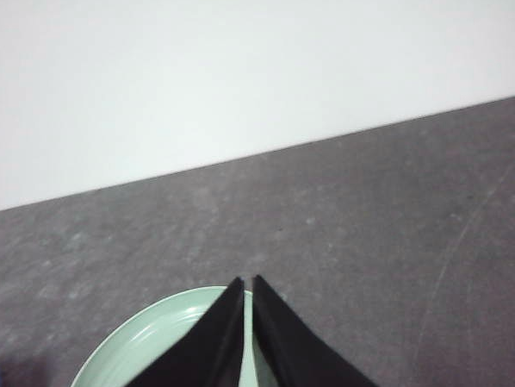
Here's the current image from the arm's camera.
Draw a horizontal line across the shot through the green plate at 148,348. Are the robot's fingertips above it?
yes
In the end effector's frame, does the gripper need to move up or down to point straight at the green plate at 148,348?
down
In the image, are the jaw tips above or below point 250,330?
above
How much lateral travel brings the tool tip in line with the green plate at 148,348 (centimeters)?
10 cm to the left
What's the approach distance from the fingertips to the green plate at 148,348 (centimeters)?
20 cm
